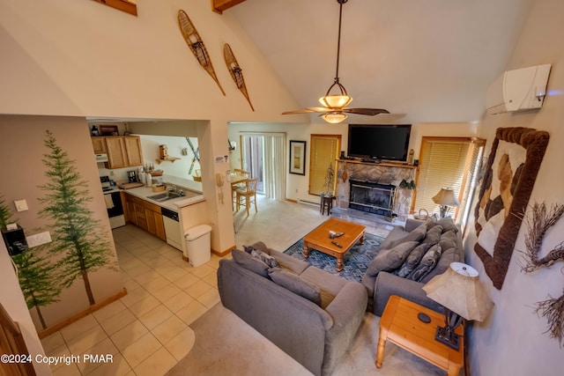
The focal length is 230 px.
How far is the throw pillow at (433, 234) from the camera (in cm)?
311.7
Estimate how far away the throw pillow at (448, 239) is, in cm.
290.7
